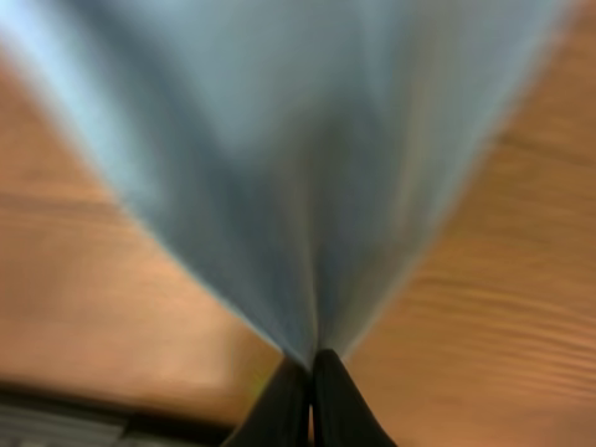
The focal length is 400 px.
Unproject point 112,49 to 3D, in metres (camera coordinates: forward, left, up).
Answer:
(0.181, 0.083, 0.078)

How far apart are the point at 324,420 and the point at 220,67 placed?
161mm

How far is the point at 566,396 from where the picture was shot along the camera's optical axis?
0.949ft

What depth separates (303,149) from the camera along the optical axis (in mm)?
198

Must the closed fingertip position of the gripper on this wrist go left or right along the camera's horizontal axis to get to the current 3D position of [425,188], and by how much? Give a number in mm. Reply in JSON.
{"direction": "right", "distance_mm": 64}

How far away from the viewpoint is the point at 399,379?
0.29m

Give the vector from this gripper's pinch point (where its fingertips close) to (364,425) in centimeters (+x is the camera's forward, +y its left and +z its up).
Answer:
(-3.6, -0.7, 0.5)

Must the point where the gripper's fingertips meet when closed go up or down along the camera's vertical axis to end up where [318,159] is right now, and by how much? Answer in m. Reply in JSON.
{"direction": "up", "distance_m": 0.066}

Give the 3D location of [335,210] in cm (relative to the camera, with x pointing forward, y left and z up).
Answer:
(21.3, -2.0, 0.7)

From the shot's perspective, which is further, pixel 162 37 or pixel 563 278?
pixel 563 278

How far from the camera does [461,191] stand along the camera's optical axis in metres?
0.21

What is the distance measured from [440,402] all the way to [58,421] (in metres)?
0.31

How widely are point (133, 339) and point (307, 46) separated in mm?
233

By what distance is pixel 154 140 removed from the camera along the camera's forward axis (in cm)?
20.4

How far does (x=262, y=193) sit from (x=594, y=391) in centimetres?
28.1

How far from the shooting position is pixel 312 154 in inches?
7.85

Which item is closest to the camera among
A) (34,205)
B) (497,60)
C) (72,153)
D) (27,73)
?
(497,60)

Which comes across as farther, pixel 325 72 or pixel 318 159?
pixel 318 159

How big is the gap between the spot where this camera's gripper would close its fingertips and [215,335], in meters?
0.20

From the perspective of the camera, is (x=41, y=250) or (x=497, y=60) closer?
(x=497, y=60)

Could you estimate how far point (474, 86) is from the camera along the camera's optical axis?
17.8cm

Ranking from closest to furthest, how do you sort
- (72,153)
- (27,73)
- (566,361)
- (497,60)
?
1. (497,60)
2. (27,73)
3. (72,153)
4. (566,361)

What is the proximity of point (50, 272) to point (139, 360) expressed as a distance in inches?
3.58

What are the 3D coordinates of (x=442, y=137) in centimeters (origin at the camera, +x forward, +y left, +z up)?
(19.3, -7.0, 4.2)

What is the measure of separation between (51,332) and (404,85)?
11.55 inches

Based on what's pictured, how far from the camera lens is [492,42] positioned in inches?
6.59

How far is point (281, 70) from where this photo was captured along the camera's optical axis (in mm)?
180
